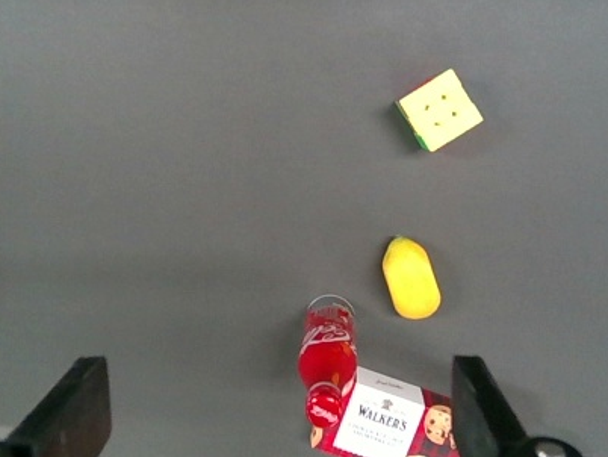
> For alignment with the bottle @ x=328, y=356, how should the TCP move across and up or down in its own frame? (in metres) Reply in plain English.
To line the gripper up with the bottle @ x=328, y=356 in its own frame, it should move 0.023 metres to the right and 0.147 metres down.
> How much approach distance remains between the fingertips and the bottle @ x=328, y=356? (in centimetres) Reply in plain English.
Depth-wise, along the approach, the bottle @ x=328, y=356 lies in front of the fingers by 31.7 centimetres.
